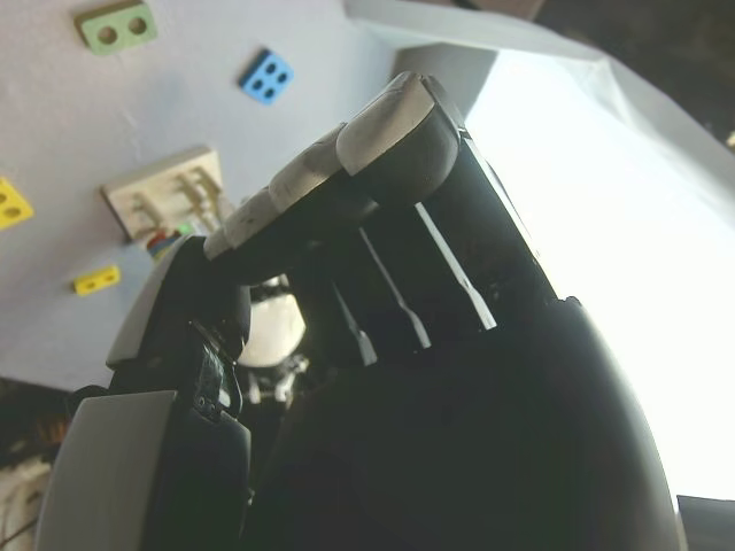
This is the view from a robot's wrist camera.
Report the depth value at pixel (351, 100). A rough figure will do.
39 centimetres

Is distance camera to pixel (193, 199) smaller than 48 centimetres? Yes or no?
yes

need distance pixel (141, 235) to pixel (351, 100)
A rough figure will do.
24 centimetres

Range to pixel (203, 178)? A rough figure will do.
31 centimetres

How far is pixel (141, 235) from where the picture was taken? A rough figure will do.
31 centimetres

